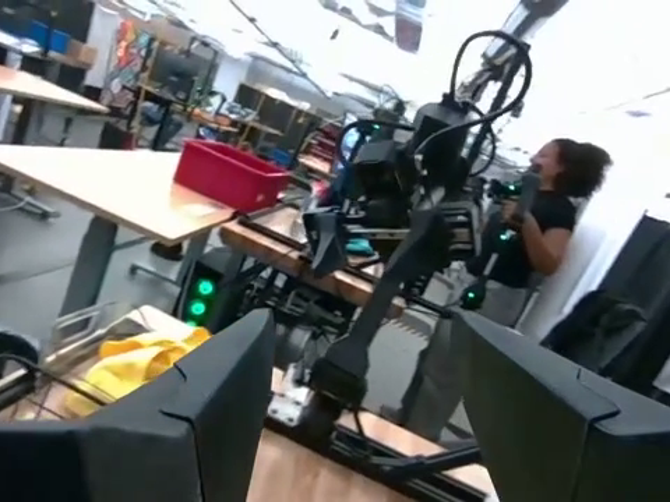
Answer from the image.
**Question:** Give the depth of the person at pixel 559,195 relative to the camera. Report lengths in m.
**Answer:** Approx. 2.079 metres.

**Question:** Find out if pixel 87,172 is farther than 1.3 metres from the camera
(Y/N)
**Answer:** Y.

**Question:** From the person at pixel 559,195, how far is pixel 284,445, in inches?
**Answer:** Approx. 73.4 inches.

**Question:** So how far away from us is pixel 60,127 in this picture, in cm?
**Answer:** Approx. 423.2 centimetres.

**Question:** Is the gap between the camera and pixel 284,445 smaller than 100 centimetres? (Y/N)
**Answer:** Y.

